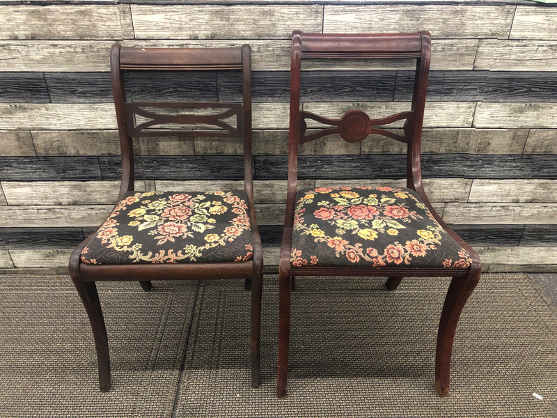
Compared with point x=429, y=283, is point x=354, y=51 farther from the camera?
No
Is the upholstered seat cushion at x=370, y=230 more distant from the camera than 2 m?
No
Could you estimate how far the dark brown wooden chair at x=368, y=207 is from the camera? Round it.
1.4 m
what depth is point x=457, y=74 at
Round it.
1.5 m
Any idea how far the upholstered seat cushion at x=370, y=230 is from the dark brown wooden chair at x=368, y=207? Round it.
0.1 m
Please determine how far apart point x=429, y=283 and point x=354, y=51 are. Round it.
0.8 m
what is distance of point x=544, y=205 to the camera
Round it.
1.7 m
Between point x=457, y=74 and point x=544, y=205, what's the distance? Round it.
0.5 m
